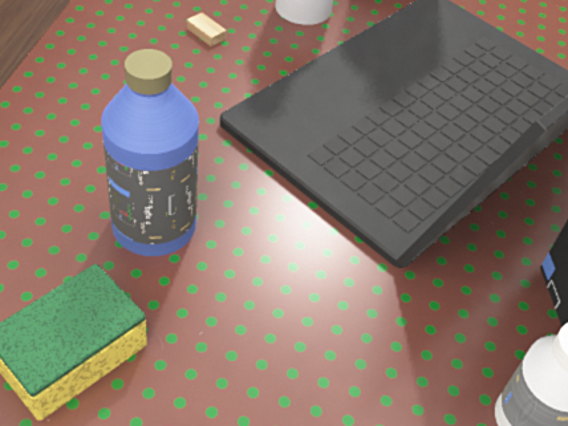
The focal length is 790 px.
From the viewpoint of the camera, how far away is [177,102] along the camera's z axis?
20.46 inches

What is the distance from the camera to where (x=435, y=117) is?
71.7cm

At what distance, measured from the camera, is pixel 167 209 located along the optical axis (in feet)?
1.85

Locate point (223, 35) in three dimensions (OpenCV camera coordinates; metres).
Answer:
(-0.060, -0.176, 0.775)

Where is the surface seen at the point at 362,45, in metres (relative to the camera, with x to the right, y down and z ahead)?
(0.078, -0.166, 0.777)

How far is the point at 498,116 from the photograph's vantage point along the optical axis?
72.7 centimetres

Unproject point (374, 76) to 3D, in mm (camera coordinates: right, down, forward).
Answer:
(87, -130, 748)

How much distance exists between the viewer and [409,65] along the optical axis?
76.4cm

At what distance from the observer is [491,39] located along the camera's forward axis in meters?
0.81

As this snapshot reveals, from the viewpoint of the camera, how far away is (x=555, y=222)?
66.6cm

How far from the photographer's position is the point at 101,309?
0.52 m

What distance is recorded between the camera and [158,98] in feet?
1.67
